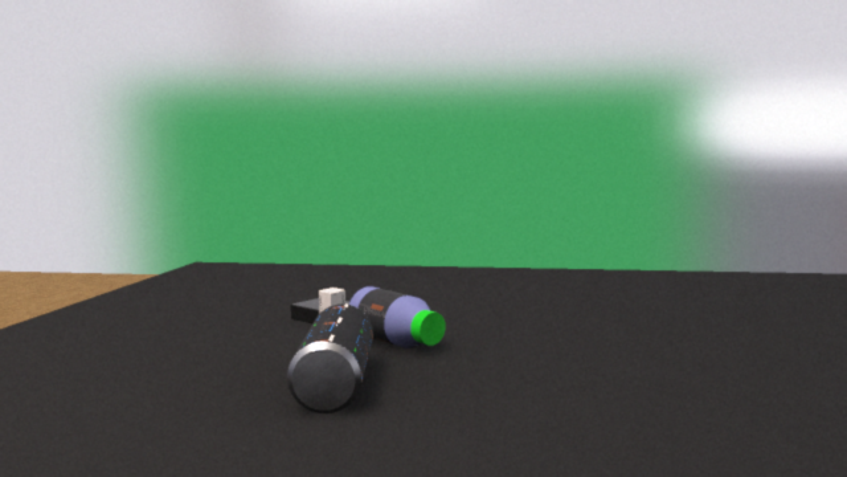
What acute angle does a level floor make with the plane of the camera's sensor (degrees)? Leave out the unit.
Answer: 82
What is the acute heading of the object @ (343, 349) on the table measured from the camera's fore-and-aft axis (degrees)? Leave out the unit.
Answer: 0
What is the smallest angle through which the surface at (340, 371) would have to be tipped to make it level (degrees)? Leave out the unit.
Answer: 90
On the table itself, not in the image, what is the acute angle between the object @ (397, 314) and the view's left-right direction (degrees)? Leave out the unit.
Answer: 51
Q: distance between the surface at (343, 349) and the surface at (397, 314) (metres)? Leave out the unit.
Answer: 0.16
